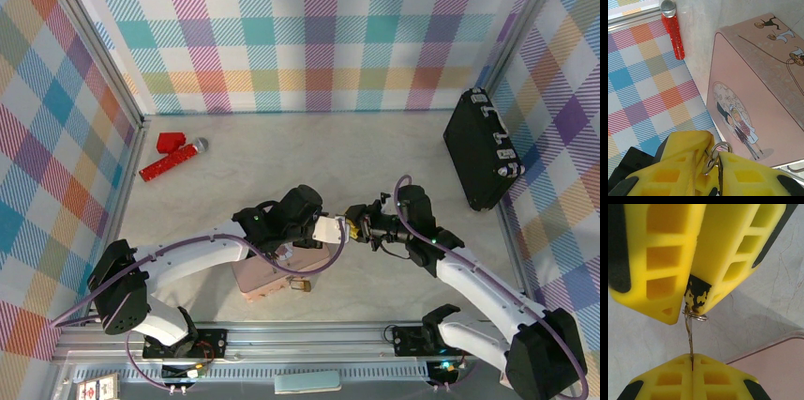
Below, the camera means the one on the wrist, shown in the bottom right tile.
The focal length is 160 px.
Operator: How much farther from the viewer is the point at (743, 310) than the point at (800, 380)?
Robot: ~11.5 centimeters
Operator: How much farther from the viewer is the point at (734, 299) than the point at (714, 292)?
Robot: ~18.7 centimeters
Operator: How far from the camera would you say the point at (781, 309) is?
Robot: ~22.1 centimeters
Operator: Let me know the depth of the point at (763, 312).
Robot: ~23.3 centimeters
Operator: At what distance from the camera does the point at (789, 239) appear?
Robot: ~22.4 centimeters
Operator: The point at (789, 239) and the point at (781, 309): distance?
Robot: ~9.5 centimeters
